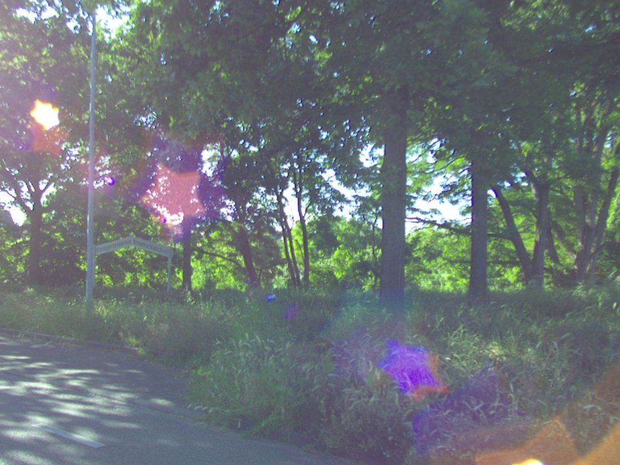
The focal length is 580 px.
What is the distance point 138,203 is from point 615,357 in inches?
585

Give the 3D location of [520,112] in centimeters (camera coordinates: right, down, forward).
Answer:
(277, -156, 838)

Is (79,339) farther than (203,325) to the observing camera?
Yes

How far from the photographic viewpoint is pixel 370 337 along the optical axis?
271 inches

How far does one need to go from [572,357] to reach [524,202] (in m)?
17.6

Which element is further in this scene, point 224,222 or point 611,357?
point 224,222

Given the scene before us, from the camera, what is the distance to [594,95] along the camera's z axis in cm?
696

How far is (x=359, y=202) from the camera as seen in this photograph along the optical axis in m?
23.0

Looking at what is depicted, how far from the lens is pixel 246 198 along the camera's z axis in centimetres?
1693

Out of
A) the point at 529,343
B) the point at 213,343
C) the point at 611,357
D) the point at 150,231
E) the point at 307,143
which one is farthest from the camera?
the point at 150,231

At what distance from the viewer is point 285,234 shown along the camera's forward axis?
78.7 ft

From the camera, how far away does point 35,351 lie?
966cm

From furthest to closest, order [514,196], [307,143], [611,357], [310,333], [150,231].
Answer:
[150,231], [514,196], [307,143], [310,333], [611,357]

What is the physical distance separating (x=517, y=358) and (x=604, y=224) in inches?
975

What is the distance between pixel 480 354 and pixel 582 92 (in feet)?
9.91

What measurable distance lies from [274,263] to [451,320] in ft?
63.8

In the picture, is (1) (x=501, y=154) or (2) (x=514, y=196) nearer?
(1) (x=501, y=154)

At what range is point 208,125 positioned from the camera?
573 centimetres

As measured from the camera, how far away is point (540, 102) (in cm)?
728

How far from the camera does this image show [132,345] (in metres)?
9.24

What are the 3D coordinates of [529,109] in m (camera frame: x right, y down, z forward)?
(2.69, -1.49, 7.83)

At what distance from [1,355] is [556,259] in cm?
2365

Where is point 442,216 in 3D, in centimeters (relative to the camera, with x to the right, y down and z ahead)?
(601, -69, 2819)
